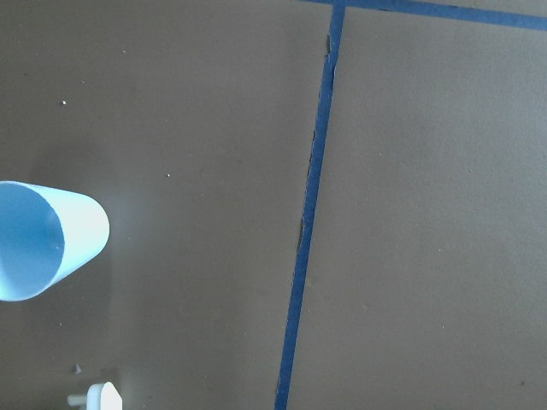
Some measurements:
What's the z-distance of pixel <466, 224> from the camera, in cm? 31.7 cm
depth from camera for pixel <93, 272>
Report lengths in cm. 33.3 cm
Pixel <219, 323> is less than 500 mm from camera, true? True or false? True
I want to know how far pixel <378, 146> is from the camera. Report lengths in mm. 317 mm
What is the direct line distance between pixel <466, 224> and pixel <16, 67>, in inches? 15.4 in
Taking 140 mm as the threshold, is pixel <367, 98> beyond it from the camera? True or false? True
